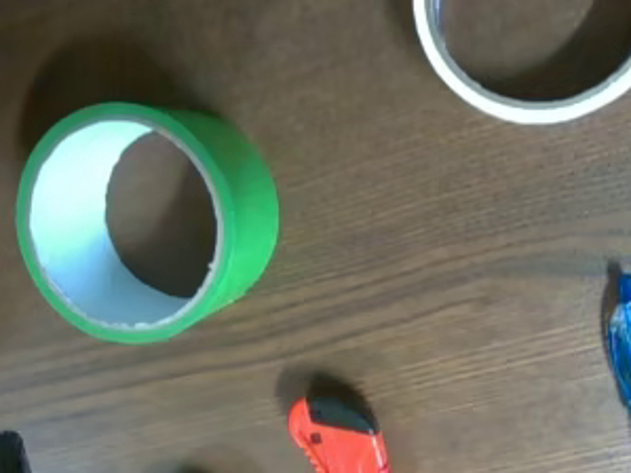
Panning which way, right or left, would carry the green tape roll out of view before it ever reaches the centre?
right
If the camera pans right, will the green tape roll drift toward the middle of the frame?
no
